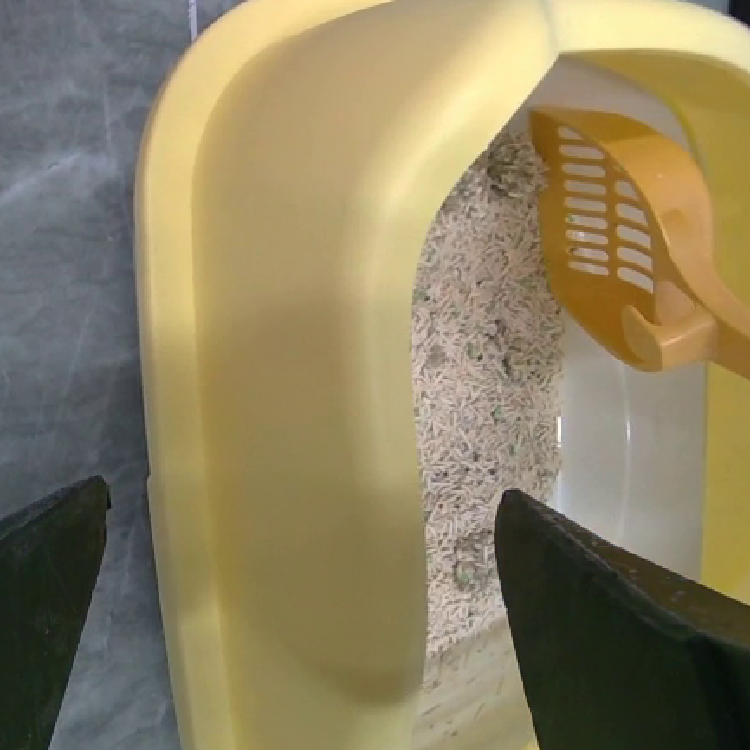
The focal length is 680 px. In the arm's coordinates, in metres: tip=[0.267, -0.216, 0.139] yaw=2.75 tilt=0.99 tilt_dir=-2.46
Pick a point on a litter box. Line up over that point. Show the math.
Litter box: at (312, 134)
Spot straight below the gripper: (299, 500)
Offset right in the image ~ -0.003 m
Offset up in the image ~ 0.077 m
Image right, in the arm's axes = (cos(yaw), sin(yaw)) = (cos(2.75), sin(2.75)) = (-0.924, 0.382)
Image up, in the arm's axes = (-sin(yaw), cos(yaw)) = (-0.382, -0.924)
Move = offset right * image right + offset up * image up = -0.003 * (-0.924, 0.382) + 0.077 * (-0.382, -0.924) = (-0.027, -0.072) m
New position = tip + move = (0.267, -0.216) + (-0.027, -0.072) = (0.240, -0.288) m
Length of the move = sqrt((-0.027)**2 + (-0.072)**2) = 0.077 m
Lined up before the move (within 0.02 m)? 0.077 >= 0.02, so no
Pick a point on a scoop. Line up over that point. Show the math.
Scoop: at (627, 229)
Spot straight below the gripper: (299, 500)
Offset right in the image ~ 0.164 m
Offset up in the image ~ 0.086 m
Image right, in the arm's axes = (cos(yaw), sin(yaw)) = (cos(2.75), sin(2.75)) = (-0.924, 0.382)
Image up, in the arm's axes = (-sin(yaw), cos(yaw)) = (-0.382, -0.924)
Move = offset right * image right + offset up * image up = 0.164 * (-0.924, 0.382) + 0.086 * (-0.382, -0.924) = (-0.184, -0.017) m
New position = tip + move = (0.267, -0.216) + (-0.184, -0.017) = (0.083, -0.233) m
Length of the move = sqrt((-0.184)**2 + (-0.017)**2) = 0.185 m
Lined up before the move (within 0.02 m)? 0.185 >= 0.02, so no
